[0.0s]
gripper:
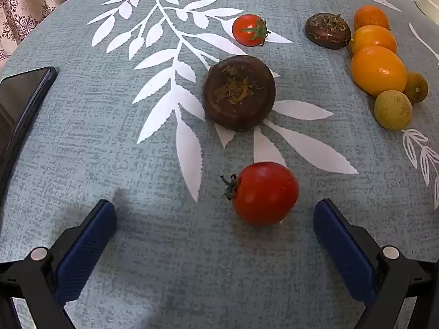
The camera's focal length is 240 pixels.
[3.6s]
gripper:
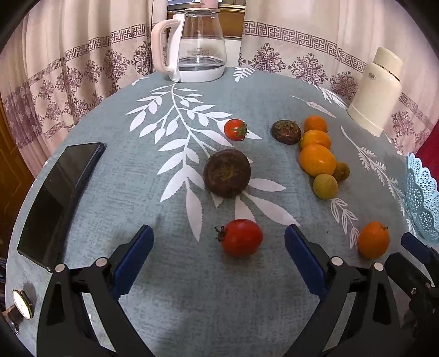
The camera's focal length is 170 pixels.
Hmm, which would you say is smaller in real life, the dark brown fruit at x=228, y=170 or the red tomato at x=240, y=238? The red tomato.
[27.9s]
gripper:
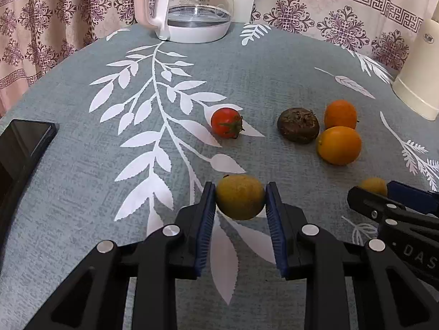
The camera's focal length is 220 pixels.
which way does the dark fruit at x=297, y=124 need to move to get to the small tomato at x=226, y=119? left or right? Left.
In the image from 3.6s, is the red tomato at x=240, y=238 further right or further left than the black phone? Right.
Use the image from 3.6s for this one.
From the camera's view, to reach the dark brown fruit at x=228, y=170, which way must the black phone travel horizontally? Right.
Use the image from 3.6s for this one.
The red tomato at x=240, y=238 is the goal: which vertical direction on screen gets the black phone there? Down.
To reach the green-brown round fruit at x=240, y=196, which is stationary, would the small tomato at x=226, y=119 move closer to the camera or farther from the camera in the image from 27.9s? Closer.
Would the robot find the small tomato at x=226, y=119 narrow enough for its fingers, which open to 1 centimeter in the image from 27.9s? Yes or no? No.
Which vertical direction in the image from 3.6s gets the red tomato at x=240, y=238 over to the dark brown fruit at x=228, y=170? Up.
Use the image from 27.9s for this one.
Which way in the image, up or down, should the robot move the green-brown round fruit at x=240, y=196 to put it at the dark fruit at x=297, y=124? Up.
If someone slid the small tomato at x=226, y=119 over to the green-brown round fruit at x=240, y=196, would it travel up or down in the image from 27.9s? Down.
